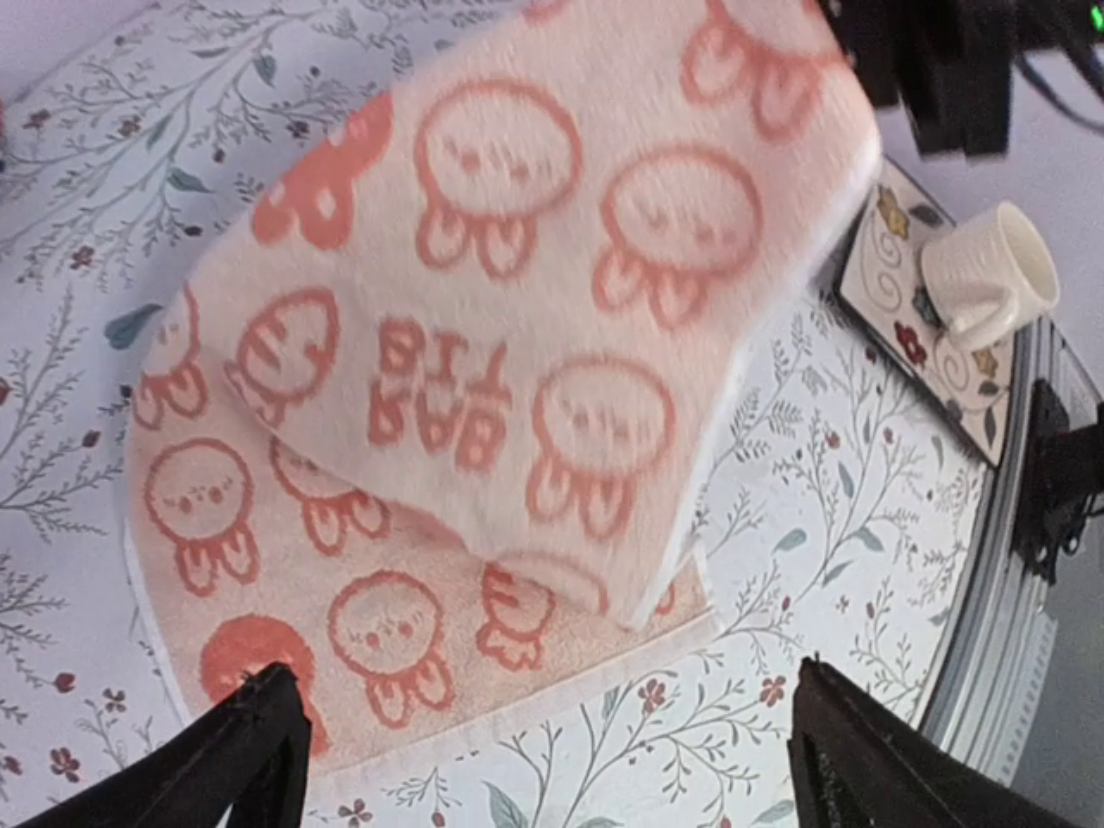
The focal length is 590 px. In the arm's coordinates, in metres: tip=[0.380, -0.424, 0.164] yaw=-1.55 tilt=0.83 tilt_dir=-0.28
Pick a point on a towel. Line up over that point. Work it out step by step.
Towel: at (627, 199)
Where the gripper would land: (438, 642)
Offset right in the picture ~ 0.028 m
Offset up in the picture ~ 0.122 m
Picture right, in the arm's axes = (cos(yaw), sin(yaw)) = (cos(-1.55), sin(-1.55)) = (0.021, -1.000)
Picture up, in the arm's axes = (-sin(yaw), cos(yaw)) = (1.000, 0.021)
Move = offset right * picture right + offset up * picture up = 0.028 * (0.021, -1.000) + 0.122 * (1.000, 0.021) = (0.123, -0.025) m
Goal = tip + move = (0.380, -0.424) + (0.123, -0.025) = (0.503, -0.449) m
Distance to move = sqrt(0.123**2 + (-0.025)**2) = 0.126 m
Already lined up (within 0.02 m)? 0.126 >= 0.02, so no
